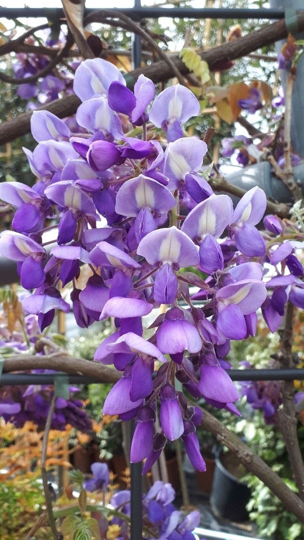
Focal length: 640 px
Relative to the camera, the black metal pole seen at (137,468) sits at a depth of 32.1 centimeters.
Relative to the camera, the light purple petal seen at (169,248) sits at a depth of 21.6 centimeters.
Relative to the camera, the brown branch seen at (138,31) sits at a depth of 34.5 centimeters.
